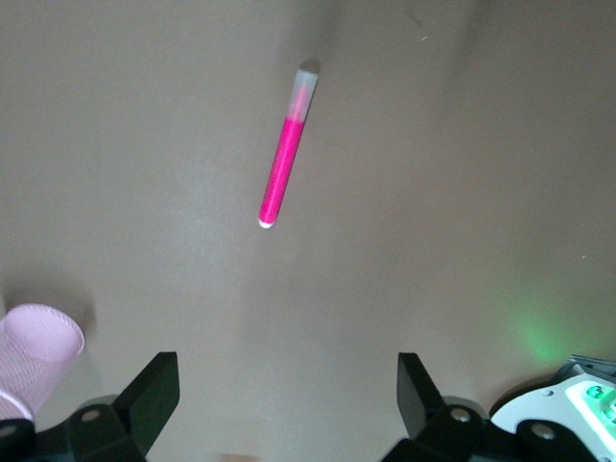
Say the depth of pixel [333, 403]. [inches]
approx. 18.5 in
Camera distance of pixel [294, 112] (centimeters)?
approx. 28.9 cm
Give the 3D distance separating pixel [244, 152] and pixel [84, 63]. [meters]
approx. 0.133 m
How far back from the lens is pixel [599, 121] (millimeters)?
approx. 298 mm
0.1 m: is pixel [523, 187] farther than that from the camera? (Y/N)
Y
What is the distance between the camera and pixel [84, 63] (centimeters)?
approx. 27.4 cm
